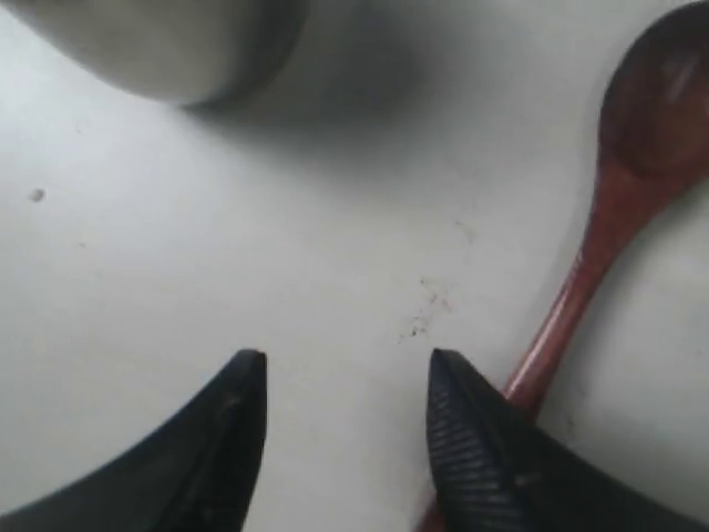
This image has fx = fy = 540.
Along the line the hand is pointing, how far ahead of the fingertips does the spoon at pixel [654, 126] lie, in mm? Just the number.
47
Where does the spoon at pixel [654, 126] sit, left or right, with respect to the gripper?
right
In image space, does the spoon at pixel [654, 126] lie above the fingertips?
yes
